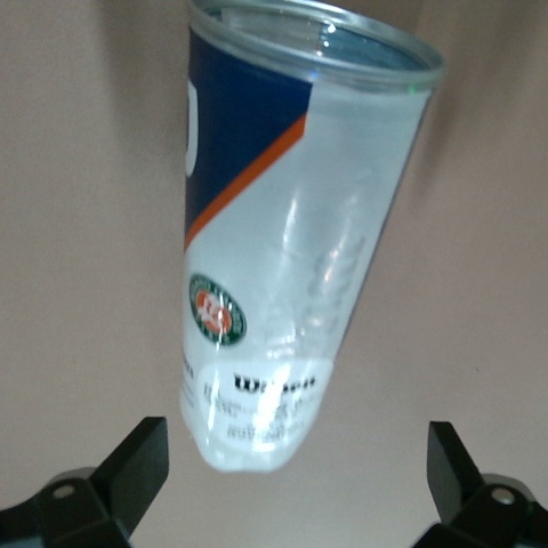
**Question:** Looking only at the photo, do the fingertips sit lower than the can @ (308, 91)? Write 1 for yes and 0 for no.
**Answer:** 1

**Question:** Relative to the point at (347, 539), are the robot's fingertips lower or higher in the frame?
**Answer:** higher

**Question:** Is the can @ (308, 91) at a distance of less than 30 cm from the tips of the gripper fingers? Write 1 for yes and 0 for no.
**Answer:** 1

